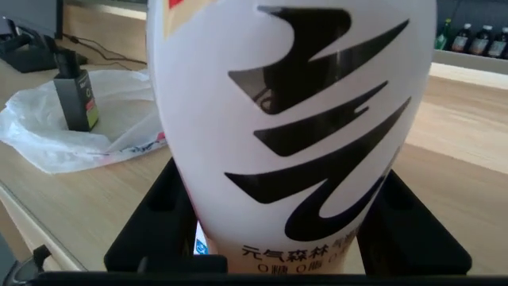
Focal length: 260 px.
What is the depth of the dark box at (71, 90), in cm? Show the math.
Physical size ≈ 5.5 cm
Endpoints: (58, 94), (90, 85)
Size in pixels = √((90 - 58)² + (94 - 85)²) = 33 px
Depth = focal length · physical size / size in pixels = 260 · 5.5 / 33 = 43.3 cm
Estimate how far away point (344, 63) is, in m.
0.050
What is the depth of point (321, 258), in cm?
8.2
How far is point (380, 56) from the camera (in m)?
0.051
